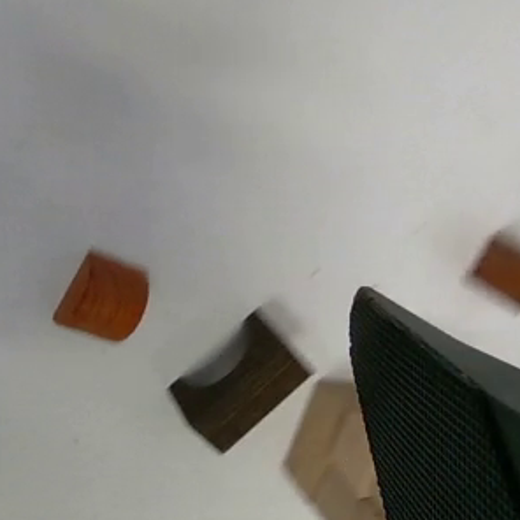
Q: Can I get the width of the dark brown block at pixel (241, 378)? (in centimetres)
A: 3.9
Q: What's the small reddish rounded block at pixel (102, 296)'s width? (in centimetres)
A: 3.3
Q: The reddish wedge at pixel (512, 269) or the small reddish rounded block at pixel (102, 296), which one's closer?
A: small reddish rounded block
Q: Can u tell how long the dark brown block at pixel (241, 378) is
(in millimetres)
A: 59
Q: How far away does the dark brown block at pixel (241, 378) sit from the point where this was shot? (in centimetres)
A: 31.9
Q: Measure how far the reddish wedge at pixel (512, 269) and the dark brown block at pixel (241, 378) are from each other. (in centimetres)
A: 16.3
